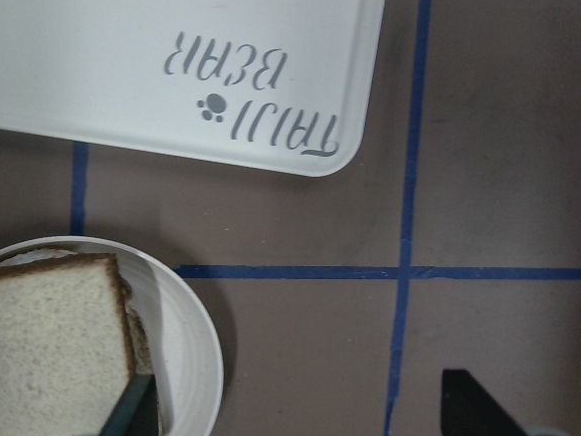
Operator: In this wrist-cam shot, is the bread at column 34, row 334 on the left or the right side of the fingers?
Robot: Left
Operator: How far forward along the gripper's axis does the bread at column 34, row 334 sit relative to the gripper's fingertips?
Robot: 0.119 m
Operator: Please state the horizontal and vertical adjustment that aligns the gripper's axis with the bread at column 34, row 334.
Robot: 0.149 m left, then 0.028 m down
